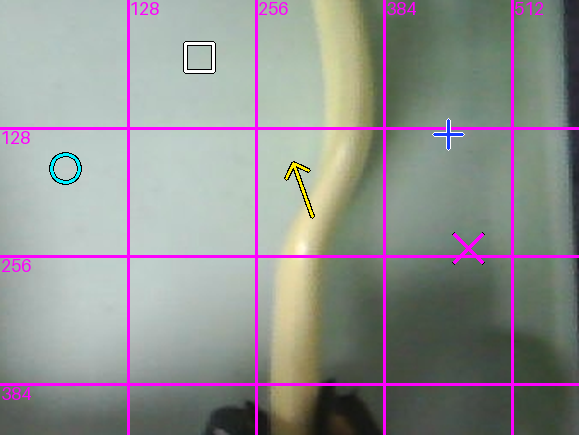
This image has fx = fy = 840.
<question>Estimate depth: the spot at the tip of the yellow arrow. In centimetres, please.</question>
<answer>13.0 cm</answer>
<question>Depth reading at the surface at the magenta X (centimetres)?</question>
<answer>12.9 cm</answer>
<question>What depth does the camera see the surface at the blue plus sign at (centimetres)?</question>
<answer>12.9 cm</answer>
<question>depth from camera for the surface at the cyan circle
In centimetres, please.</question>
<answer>13.1 cm</answer>
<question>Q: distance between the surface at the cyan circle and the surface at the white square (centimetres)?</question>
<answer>2.7 cm</answer>
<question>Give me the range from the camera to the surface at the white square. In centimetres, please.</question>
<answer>13.1 cm</answer>
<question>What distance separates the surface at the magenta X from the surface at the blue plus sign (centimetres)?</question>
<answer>1.8 cm</answer>
